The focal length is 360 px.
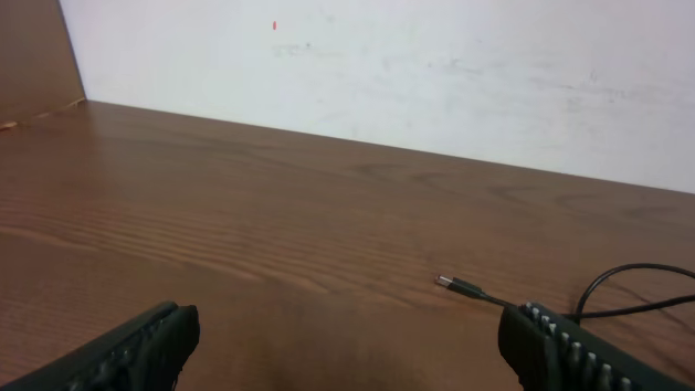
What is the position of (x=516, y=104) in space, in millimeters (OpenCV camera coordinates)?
(264, -143, 555)

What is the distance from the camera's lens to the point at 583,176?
0.598 m

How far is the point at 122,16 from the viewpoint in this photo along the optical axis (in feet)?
1.868

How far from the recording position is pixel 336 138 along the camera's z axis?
0.621 meters

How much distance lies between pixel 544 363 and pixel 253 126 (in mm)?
611

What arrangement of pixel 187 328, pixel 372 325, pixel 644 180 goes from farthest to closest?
pixel 644 180 > pixel 372 325 > pixel 187 328

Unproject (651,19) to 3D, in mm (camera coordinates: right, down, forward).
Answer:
(413, -240, 479)

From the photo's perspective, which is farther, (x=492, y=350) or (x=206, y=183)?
(x=206, y=183)

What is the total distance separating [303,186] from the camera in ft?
1.565

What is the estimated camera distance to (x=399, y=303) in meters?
0.322

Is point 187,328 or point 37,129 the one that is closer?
point 187,328

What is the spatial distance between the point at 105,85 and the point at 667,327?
2.793 feet

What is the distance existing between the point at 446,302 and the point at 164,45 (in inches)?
22.74

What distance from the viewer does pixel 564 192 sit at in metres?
0.541

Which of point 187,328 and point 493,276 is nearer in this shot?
point 187,328

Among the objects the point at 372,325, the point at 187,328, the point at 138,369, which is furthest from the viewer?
the point at 372,325

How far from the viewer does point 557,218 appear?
0.476 metres

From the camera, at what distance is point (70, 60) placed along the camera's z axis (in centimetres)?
60.4

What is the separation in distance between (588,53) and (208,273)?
1.893ft

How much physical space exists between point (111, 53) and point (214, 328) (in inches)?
21.83

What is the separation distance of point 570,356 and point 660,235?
54.0cm

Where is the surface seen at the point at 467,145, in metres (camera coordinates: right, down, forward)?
(0.202, -0.084, 0.599)

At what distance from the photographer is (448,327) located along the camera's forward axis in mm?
304
